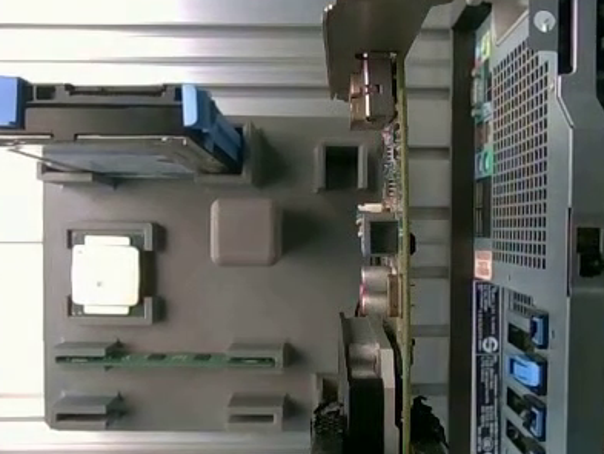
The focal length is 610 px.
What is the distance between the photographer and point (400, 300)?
0.150 m

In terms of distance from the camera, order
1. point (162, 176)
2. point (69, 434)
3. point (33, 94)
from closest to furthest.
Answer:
point (33, 94) → point (162, 176) → point (69, 434)

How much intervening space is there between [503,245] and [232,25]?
9.01 inches

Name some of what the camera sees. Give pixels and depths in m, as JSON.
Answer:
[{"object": "gpu", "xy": [394, 231], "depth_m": 0.148}]

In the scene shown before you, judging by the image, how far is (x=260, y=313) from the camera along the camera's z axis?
40.5 cm

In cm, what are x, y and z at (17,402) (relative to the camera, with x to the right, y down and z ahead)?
(-19.2, 11.9, 41.8)

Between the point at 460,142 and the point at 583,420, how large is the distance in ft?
0.672

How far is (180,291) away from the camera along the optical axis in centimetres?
40.6

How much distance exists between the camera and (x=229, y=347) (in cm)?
39.4

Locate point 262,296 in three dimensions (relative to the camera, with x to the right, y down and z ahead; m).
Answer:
(-0.026, 0.046, 0.405)

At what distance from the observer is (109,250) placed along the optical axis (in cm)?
39.2

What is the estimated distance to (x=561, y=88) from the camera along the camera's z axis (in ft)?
0.822

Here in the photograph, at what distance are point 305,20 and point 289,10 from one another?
0.012m

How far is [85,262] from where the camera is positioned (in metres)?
0.392

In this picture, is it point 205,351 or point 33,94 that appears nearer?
point 33,94

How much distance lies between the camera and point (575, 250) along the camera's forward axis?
0.235m

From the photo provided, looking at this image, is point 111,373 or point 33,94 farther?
point 111,373

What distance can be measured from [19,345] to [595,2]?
397 mm
